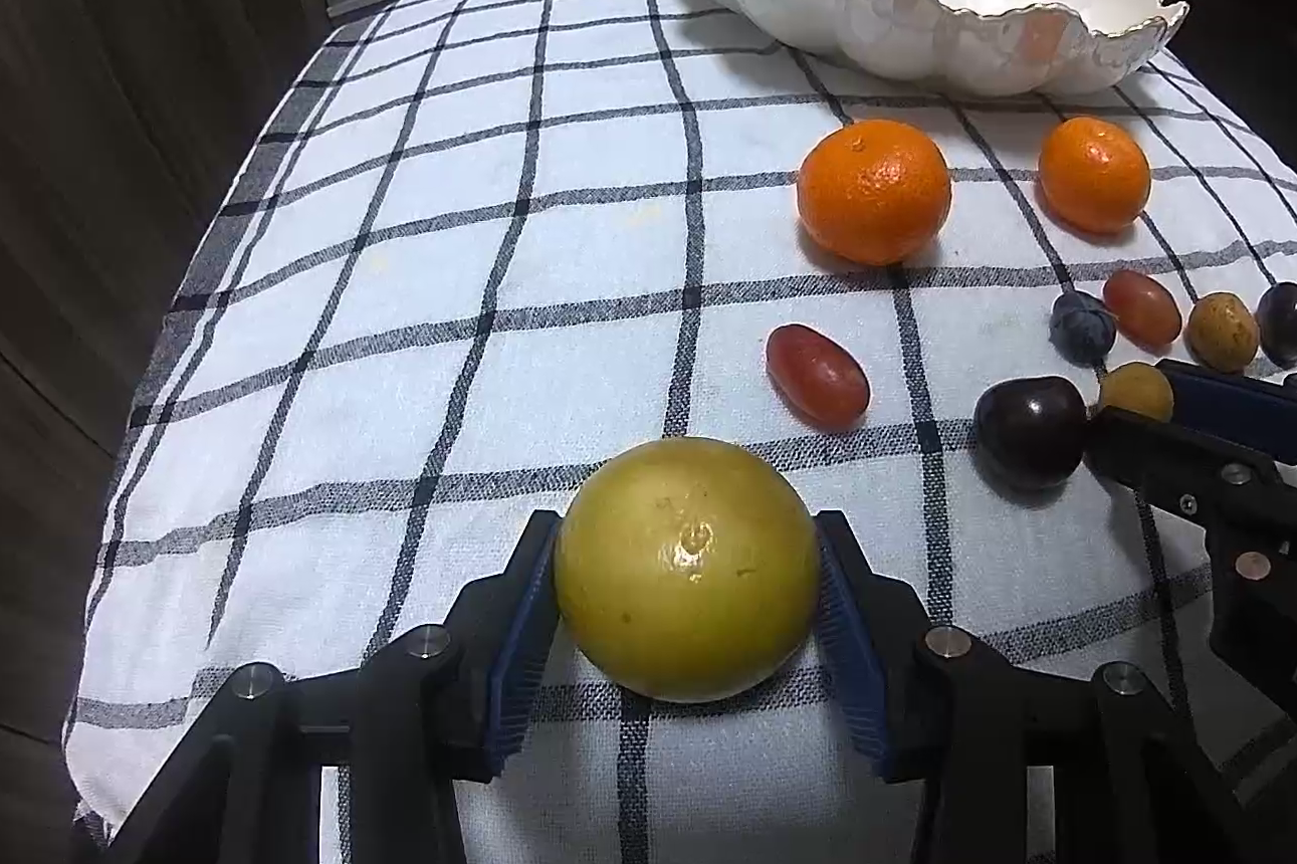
<question>Suppose the orange at (874, 185) gets nudged to the right in the picture; would it end up more centred?</question>
<answer>no</answer>
<question>To make the yellow-green fruit at (684, 557) as far from the camera as the orange at (874, 185), which way would the yellow-green fruit at (684, 557) need to move, away from the camera or toward the camera?</question>
<answer>away from the camera</answer>
